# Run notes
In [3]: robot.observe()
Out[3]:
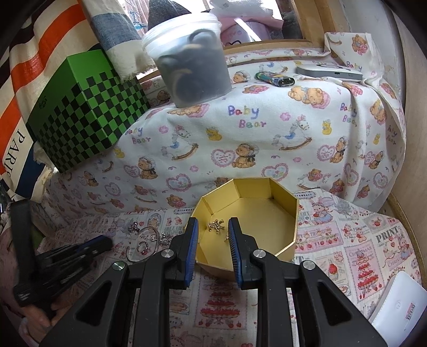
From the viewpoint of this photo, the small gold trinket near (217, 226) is 198 millimeters away.
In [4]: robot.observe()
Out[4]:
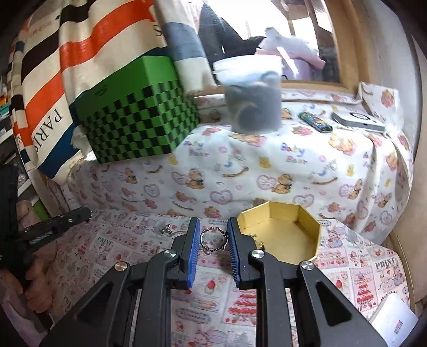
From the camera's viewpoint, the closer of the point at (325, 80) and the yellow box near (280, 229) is the yellow box near (280, 229).
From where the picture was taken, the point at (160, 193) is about 285 millimeters away.
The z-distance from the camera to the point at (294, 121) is 225 millimeters.
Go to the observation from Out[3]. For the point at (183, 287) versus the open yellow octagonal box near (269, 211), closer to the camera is the point at (183, 287).
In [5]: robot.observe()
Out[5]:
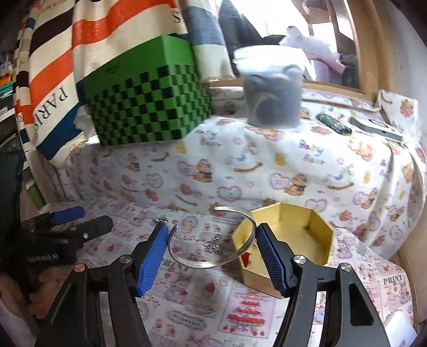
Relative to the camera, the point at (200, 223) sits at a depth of 260 millimeters.
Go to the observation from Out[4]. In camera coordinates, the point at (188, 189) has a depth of 260 millimeters.
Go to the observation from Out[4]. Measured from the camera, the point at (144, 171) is 262 millimeters away.
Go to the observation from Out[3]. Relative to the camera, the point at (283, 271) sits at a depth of 67 millimeters.
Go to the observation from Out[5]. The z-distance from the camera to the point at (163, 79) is 159 millimeters.
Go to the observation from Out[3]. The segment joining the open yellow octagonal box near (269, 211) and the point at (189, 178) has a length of 113 millimeters.
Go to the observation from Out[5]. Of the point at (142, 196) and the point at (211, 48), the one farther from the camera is the point at (142, 196).
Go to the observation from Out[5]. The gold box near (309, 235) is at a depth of 199 millimeters.
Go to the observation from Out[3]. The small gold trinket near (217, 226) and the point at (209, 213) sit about 24 millimeters from each other.
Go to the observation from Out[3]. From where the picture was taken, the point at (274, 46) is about 195 millimeters away.
